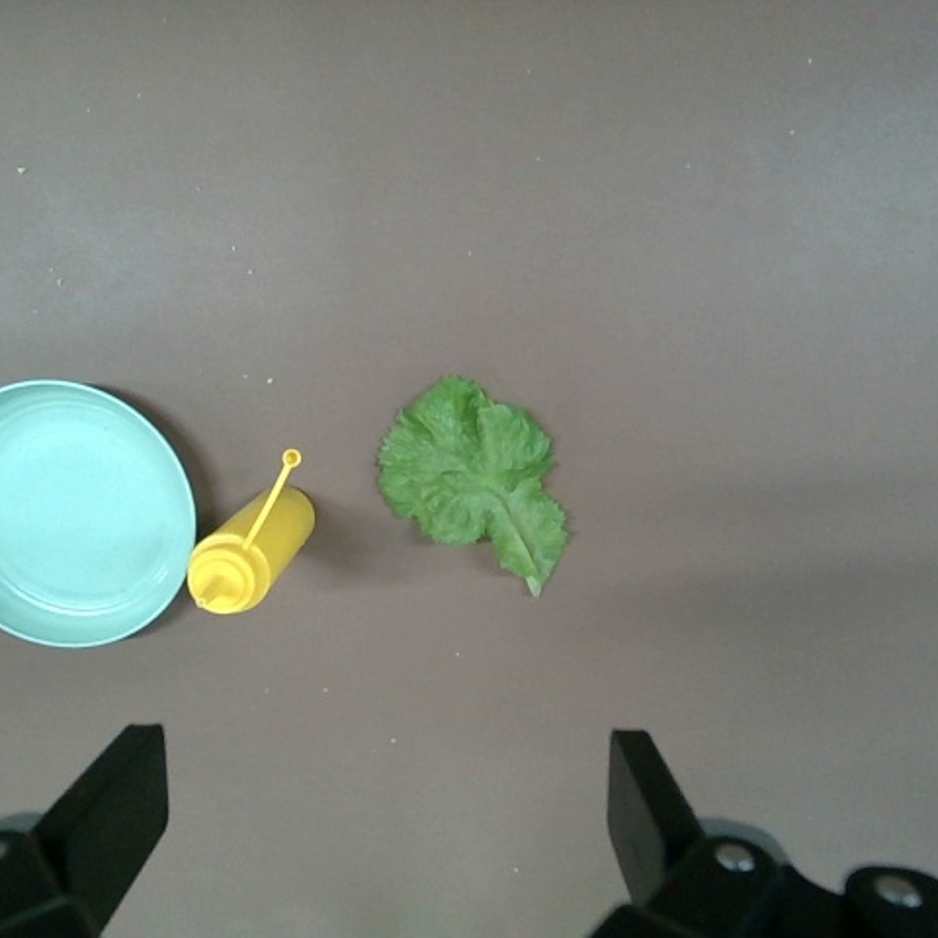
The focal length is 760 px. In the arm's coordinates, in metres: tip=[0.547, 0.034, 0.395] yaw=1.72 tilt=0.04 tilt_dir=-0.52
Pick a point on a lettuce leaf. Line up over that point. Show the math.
Lettuce leaf: pixel (464, 458)
Where the gripper would land: (438, 475)
Error right in the picture ≈ 0.018 m
Error up in the picture ≈ 0.012 m
Picture right, in the arm's axes = (cos(yaw), sin(yaw)) = (cos(1.72), sin(1.72)) = (-0.149, 0.989)
Picture up, in the arm's axes = (-sin(yaw), cos(yaw)) = (-0.989, -0.149)
Move = error right · picture right + error up · picture up = 0.018 · (-0.149, 0.989) + 0.012 · (-0.989, -0.149) = (-0.015, 0.016) m
Target = tip + move = (0.547, 0.034) + (-0.015, 0.016) = (0.532, 0.050) m
Distance to move = √((-0.015)² + 0.016²) = 0.022 m
Already lined up (within 0.02 m)? 0.022 ≥ 0.02, so no
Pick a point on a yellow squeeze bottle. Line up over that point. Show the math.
Yellow squeeze bottle: pixel (241, 557)
Where the gripper would land: (438, 475)
Error right in the picture ≈ -0.105 m
Error up in the picture ≈ -0.024 m
Picture right, in the arm's axes = (cos(yaw), sin(yaw)) = (cos(1.72), sin(1.72)) = (-0.149, 0.989)
Picture up, in the arm's axes = (-sin(yaw), cos(yaw)) = (-0.989, -0.149)
Move = error right · picture right + error up · picture up = -0.105 · (-0.149, 0.989) + (-0.024) · (-0.989, -0.149) = (0.039, -0.100) m
Target = tip + move = (0.547, 0.034) + (0.039, -0.100) = (0.586, -0.066) m
Distance to move = √(0.039² + (-0.100)²) = 0.107 m
Already lined up (within 0.02 m)? 0.107 ≥ 0.02, so no
